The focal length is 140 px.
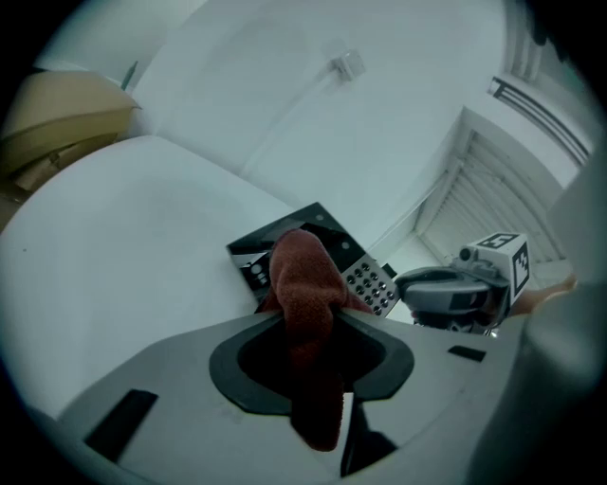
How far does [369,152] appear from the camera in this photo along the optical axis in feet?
1.95

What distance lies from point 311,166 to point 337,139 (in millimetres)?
142

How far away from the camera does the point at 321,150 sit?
1.556 ft

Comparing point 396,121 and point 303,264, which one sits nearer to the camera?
point 303,264

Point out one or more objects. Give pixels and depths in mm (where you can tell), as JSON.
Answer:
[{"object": "wall socket", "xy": [349, 64]}, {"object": "cloth", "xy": [303, 275], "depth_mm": 100}]

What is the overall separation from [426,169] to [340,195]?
3.701ft

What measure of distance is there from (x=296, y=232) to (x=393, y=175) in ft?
3.47

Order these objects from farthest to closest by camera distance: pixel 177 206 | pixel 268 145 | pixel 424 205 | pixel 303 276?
pixel 424 205
pixel 268 145
pixel 177 206
pixel 303 276

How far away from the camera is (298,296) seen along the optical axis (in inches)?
3.61

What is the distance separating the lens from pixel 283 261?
10.5 cm

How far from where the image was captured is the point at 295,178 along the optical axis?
51.7 cm

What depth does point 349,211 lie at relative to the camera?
92.6 centimetres

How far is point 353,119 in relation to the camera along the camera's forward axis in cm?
42.8

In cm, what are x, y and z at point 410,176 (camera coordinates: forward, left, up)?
(100.8, -88.5, 54.0)

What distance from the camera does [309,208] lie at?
172 millimetres

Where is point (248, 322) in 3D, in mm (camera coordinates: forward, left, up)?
(76, 35, -50)

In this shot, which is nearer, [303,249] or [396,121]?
[303,249]

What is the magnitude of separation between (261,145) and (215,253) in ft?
1.17
